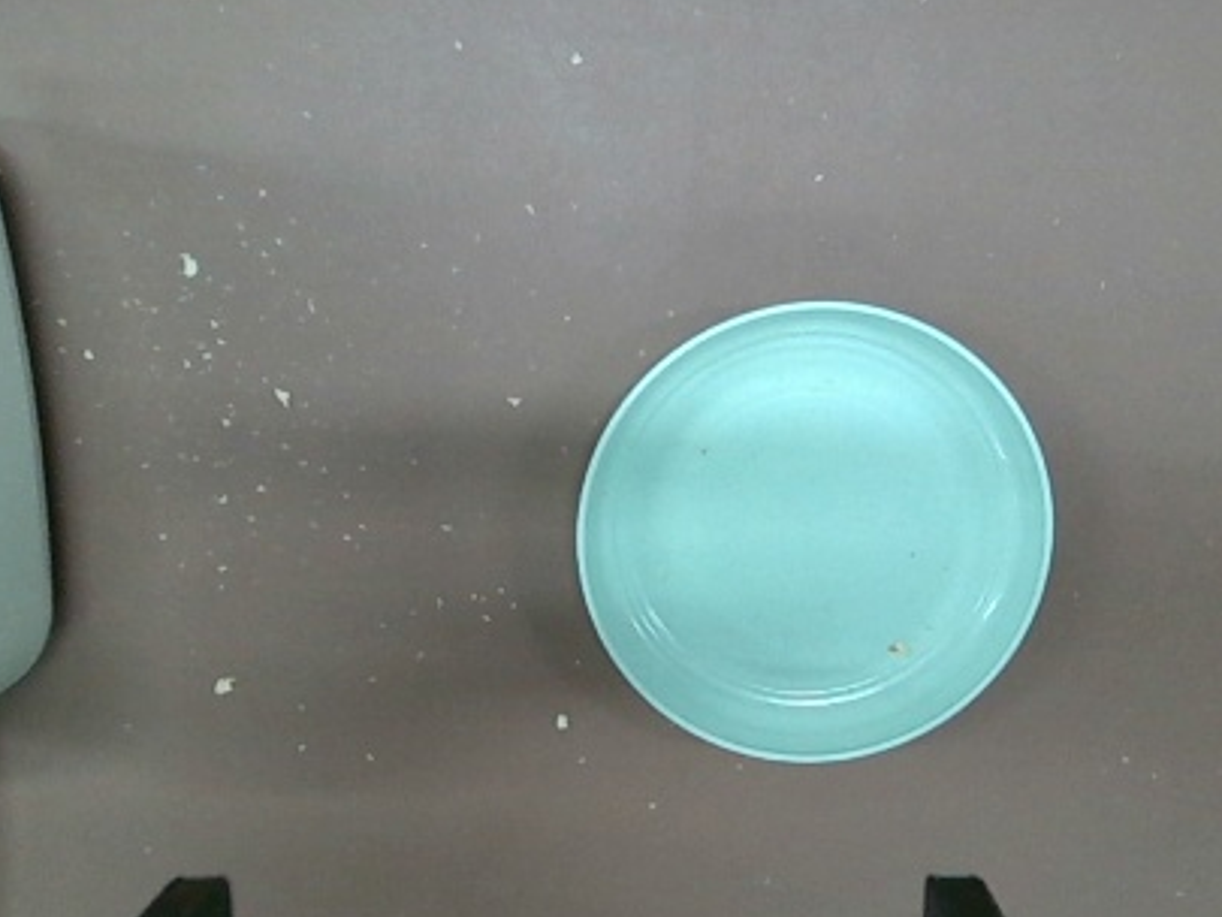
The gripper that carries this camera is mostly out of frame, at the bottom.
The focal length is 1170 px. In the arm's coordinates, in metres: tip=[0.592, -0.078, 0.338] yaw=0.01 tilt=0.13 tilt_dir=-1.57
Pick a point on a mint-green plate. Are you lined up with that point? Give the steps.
Mint-green plate: at (816, 508)
Spot straight below the gripper: (630, 435)
Error right in the image ≈ 0.078 m
Error up in the image ≈ -0.037 m
Image right, in the arm's axes = (cos(yaw), sin(yaw)) = (cos(0.01), sin(0.01)) = (1.000, 0.010)
Image up, in the arm's axes = (-sin(yaw), cos(yaw)) = (-0.010, 1.000)
Move = error right × image right + error up × image up = 0.078 × (1.000, 0.010) + (-0.037) × (-0.010, 1.000) = (0.078, -0.036) m
New position = tip + move = (0.592, -0.078) + (0.078, -0.036) = (0.670, -0.114) m
Distance to move = √(0.078² + (-0.036)²) = 0.086 m
Lined up (within 0.02 m)? 0.086 ≥ 0.02, so no
